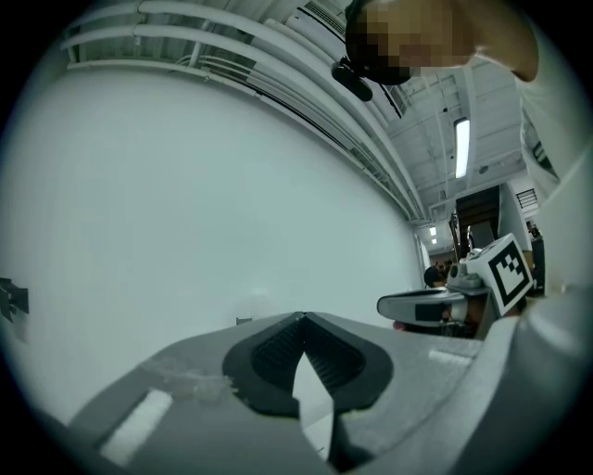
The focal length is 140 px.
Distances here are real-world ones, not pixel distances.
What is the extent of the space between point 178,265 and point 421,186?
322.7 cm

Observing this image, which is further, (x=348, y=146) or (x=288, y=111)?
(x=348, y=146)

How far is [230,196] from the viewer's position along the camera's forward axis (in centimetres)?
54.7

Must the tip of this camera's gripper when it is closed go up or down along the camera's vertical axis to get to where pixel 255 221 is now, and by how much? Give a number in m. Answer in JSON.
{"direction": "up", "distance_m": 0.139}

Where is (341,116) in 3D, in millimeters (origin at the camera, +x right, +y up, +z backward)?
(352, 1044, -917)

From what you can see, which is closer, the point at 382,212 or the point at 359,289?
the point at 359,289

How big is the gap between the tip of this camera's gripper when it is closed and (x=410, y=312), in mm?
105

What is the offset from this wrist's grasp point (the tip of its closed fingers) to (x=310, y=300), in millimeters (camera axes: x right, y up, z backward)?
(52, -263, -596)

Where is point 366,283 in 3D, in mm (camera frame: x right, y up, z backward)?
(560, -360, -1077)

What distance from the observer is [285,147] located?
829 mm

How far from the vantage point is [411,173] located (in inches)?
69.02

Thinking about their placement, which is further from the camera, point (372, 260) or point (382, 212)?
point (382, 212)

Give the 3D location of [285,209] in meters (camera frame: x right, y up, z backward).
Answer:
(-0.072, 0.165, -0.721)

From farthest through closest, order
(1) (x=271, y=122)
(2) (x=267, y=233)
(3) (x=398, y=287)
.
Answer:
(3) (x=398, y=287), (1) (x=271, y=122), (2) (x=267, y=233)

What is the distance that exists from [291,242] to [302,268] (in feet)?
0.482

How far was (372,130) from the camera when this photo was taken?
3.504ft

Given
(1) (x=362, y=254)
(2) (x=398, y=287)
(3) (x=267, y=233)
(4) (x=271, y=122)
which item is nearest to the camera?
(3) (x=267, y=233)

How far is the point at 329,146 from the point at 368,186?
735mm

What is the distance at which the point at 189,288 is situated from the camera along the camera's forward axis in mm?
393

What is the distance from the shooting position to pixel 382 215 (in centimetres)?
166.9

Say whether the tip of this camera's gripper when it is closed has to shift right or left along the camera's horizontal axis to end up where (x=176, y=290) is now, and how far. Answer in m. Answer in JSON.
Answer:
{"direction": "left", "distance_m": 0.420}

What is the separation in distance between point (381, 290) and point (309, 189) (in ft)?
3.887

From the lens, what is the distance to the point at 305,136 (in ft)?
3.285

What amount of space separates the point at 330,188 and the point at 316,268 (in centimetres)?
63.4

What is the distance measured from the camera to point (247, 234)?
56.7 cm

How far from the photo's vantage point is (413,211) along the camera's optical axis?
2335mm

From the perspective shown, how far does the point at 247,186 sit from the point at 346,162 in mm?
1200
